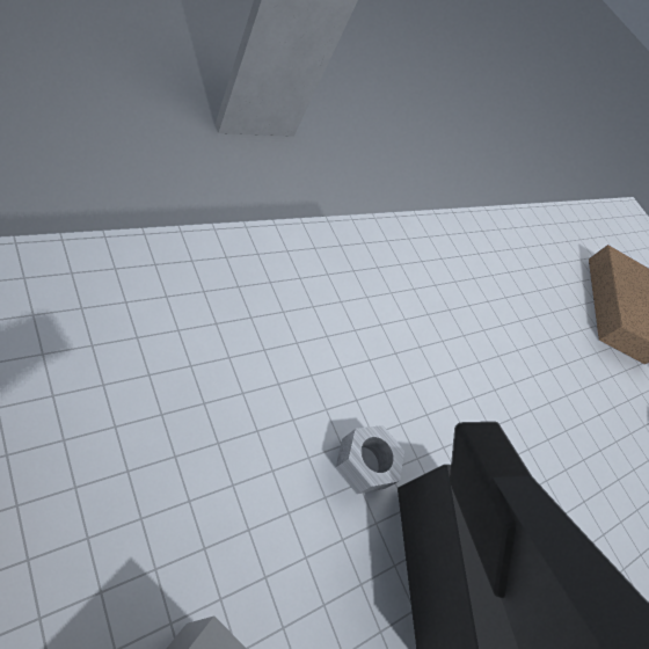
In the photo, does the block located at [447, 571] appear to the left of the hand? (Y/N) N
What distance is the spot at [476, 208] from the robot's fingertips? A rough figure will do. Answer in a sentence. From the end effector fingertips to the spot at [476, 208] it is 17 inches.
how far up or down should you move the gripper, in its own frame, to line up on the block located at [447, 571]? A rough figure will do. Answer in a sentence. Looking through the wrist camera, the vertical separation between the gripper's forward line and the block located at [447, 571] is 5 inches down.
